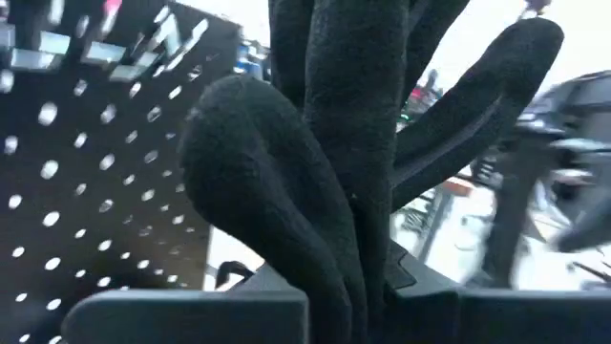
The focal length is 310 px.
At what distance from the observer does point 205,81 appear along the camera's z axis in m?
0.199

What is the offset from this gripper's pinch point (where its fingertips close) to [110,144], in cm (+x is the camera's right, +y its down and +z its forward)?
(-11.1, -3.4, 4.8)

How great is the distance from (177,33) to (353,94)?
0.450ft

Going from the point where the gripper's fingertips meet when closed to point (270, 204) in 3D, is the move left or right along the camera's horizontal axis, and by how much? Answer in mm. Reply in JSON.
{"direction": "left", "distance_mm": 17}

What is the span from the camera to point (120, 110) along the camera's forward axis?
6.14 inches

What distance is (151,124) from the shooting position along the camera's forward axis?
0.572 ft

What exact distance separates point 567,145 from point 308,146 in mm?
276

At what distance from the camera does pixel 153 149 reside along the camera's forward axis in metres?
0.181

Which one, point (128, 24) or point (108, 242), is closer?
point (128, 24)

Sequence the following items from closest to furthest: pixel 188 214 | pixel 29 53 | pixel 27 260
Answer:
1. pixel 29 53
2. pixel 27 260
3. pixel 188 214

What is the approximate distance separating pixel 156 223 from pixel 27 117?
0.316 feet

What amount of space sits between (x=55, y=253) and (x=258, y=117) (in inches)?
6.24

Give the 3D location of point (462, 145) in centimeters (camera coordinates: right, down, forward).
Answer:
(5.4, -1.0, 10.8)

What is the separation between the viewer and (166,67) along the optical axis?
17.0 centimetres

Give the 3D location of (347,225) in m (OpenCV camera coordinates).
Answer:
(0.009, 0.012, 0.070)

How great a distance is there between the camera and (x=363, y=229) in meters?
0.076

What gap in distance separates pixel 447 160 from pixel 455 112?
17 millimetres

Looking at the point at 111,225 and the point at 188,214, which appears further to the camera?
the point at 188,214

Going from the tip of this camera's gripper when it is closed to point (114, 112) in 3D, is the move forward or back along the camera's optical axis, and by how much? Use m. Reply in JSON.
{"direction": "forward", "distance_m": 0.044}

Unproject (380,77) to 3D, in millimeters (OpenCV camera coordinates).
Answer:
(18, -24, 75)

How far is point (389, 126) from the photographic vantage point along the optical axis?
0.078m

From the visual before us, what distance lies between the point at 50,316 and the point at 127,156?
3.68 inches

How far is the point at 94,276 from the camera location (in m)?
0.177

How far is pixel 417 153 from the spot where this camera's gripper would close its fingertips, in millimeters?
40

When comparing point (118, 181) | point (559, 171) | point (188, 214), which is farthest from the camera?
point (559, 171)

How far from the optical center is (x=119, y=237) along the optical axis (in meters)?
0.182
